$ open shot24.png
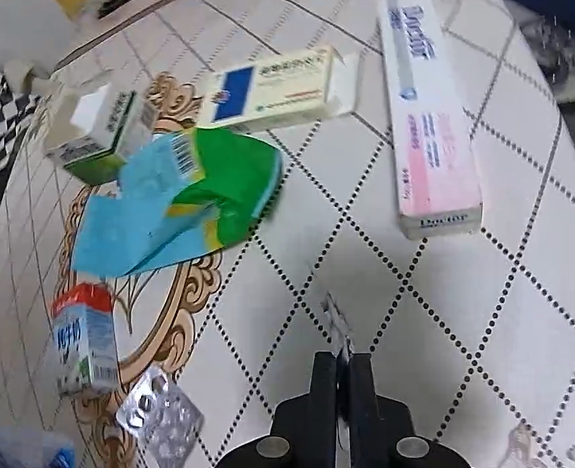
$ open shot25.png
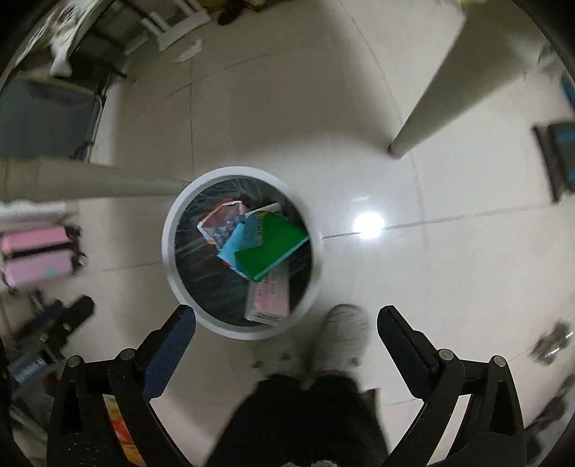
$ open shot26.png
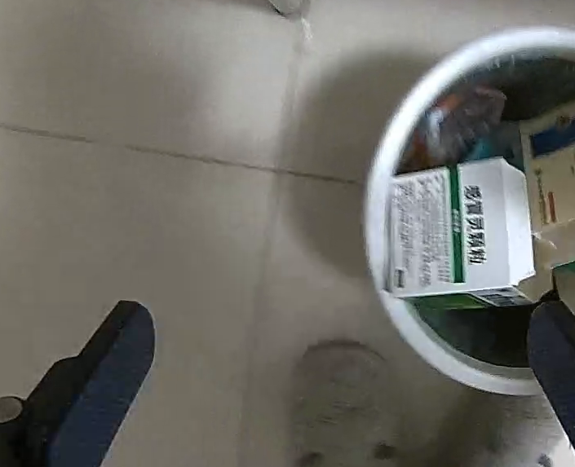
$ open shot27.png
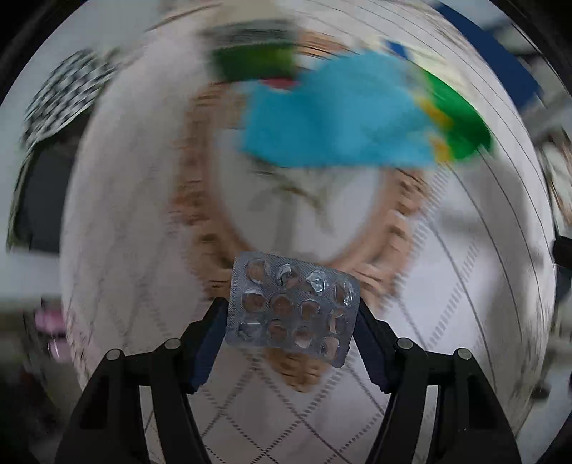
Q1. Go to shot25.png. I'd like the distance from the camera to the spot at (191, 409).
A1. roughly 70.5 cm

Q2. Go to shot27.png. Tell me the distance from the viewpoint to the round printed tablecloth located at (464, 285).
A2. roughly 14.3 cm

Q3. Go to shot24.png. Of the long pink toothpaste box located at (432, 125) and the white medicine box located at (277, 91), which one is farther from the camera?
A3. the white medicine box

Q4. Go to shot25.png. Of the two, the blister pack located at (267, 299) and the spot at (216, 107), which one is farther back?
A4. the spot at (216, 107)

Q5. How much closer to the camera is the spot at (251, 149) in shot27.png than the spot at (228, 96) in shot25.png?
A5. 35.8 cm

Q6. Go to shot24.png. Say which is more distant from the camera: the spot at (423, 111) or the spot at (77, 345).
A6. the spot at (77, 345)

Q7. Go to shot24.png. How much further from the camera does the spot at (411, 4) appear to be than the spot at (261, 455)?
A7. roughly 23.3 cm

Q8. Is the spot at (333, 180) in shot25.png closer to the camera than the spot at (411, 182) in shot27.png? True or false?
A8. false

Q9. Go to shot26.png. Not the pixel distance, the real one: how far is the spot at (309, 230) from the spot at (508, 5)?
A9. roughly 36.6 cm

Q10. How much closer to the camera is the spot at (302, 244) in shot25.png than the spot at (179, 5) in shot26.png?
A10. 29.3 cm

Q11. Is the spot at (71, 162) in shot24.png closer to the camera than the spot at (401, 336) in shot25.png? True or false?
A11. false

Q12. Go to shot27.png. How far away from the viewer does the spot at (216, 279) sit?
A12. roughly 16.4 cm

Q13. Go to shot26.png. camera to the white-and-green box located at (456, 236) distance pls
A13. roughly 28.6 cm

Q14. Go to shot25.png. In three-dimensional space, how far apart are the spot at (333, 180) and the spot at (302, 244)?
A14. roughly 29.4 cm

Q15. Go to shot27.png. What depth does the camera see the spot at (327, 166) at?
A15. roughly 16.8 cm

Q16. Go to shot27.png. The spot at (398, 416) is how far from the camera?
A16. roughly 3.9 cm

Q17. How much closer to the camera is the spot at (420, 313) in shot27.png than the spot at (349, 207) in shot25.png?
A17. 35.4 cm

